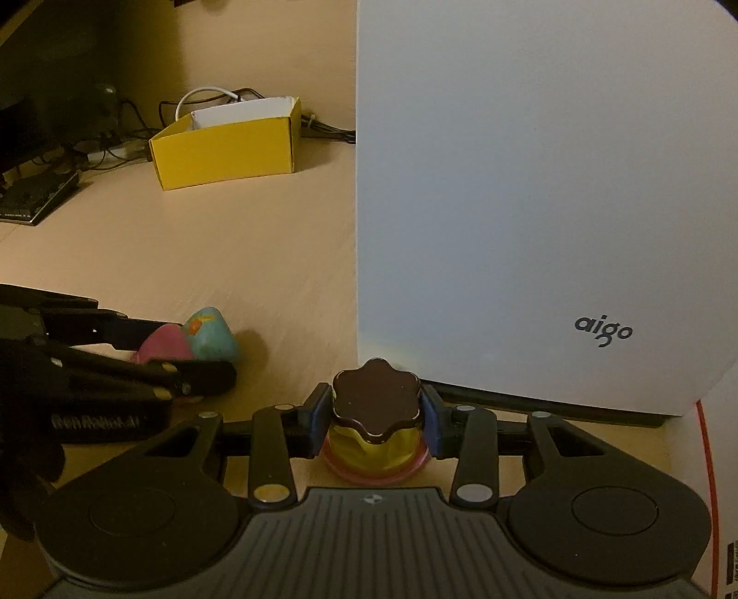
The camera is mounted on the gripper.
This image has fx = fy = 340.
Prompt: How far from the camera would you say the flower-topped toy @ (376, 422) is? Report lengths in mm. Leave out the unit.
Response: 113

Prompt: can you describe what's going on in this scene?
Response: a black gripper is in the foreground with a flower-topped object between its fingers, and another black gripper on the left is by a pink and blue object. a big pale panel marked aigo stands on the right of a light tabletop. further back there's an open box, some cables and a dark screen.

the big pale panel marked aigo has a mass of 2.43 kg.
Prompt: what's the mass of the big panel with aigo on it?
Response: it's 2.43 kg.

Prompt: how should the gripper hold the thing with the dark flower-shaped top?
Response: keep a gentle, even squeeze on both sides of it and lift slowly so it doesn't slip or tip.

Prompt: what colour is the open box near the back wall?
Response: it's yellow on the outside.

